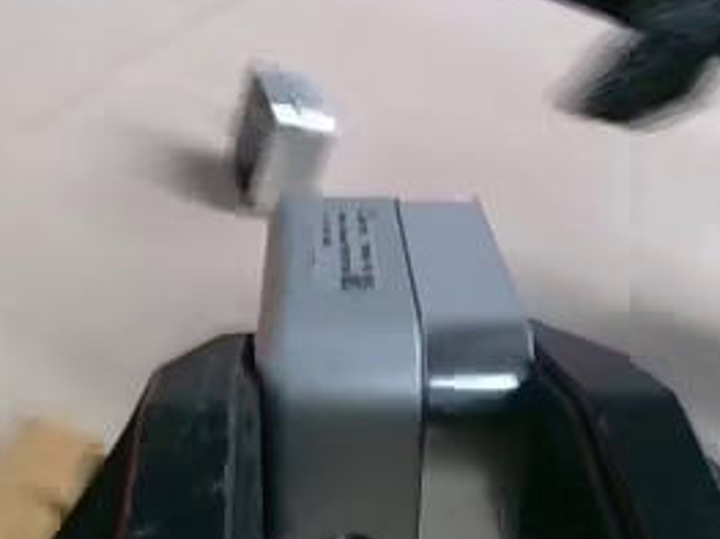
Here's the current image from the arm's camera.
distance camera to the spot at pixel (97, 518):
70 millimeters
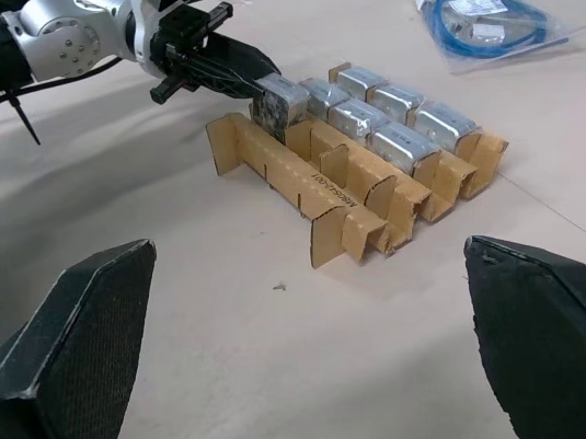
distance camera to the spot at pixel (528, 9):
505 millimeters
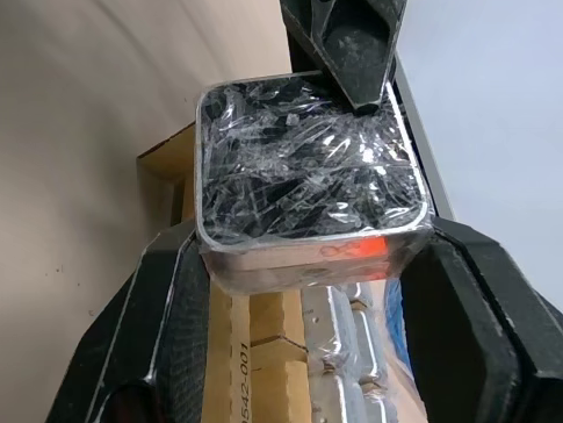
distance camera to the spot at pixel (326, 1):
90 millimeters
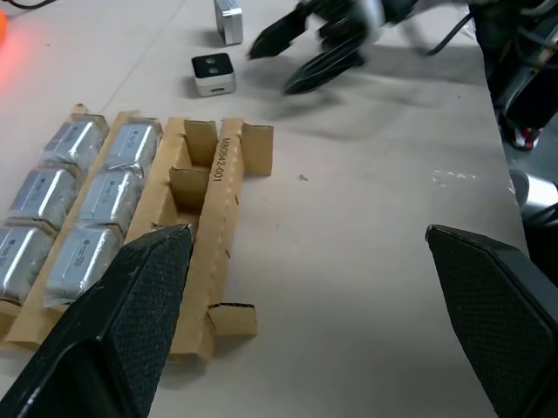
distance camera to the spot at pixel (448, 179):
284 millimeters
